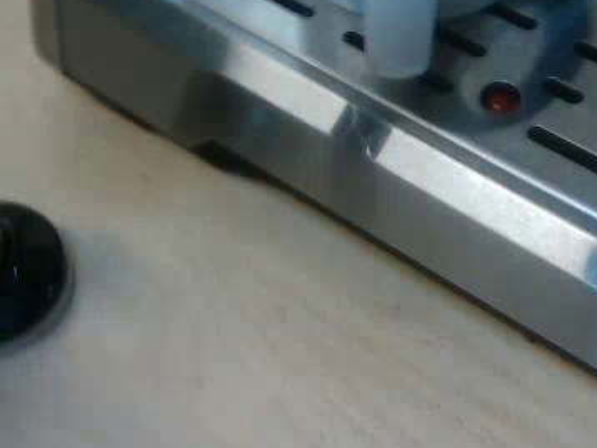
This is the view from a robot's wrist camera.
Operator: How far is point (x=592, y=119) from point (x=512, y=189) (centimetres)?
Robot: around 3.0 centimeters
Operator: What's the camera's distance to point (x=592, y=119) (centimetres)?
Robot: around 26.8 centimeters
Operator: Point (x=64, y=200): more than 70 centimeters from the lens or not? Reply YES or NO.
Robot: NO
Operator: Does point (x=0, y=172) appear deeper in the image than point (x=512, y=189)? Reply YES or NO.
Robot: YES
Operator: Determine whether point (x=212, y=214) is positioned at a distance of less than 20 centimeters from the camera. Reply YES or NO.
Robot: NO
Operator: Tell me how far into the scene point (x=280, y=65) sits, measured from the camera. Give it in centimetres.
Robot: around 28.9 centimeters
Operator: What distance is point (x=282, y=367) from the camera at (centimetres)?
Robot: around 29.8 centimeters
